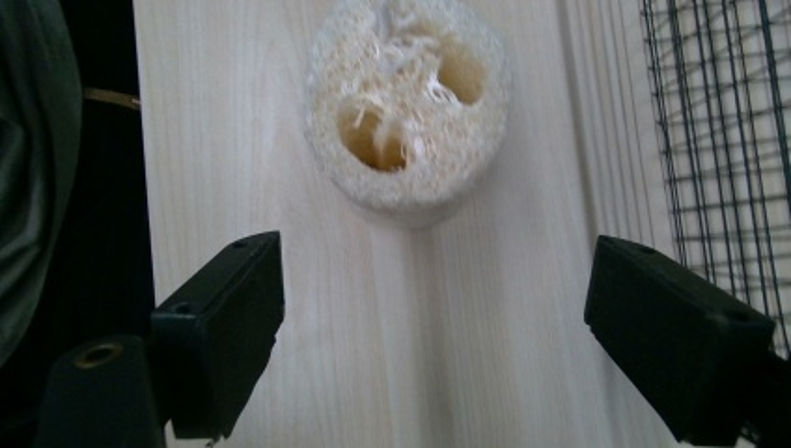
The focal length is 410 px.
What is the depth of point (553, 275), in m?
0.186
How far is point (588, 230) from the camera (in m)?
0.186
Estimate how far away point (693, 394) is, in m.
0.067
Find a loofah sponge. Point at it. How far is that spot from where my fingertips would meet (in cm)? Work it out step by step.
Where the fingertips would meet: at (426, 247), depth ≈ 11.2 cm
Loofah sponge: at (411, 75), depth ≈ 11.2 cm
Forward = object depth − fingertip depth = 11.2 − 11.2 = 0.0 cm
Right of the fingertips ≈ -0.4 cm
Down from the fingertips ≈ -4.8 cm
Distance = √(forward² + right² + down²) = √(0.0² + (-0.4)² + (-4.8)²) = 4.8 cm
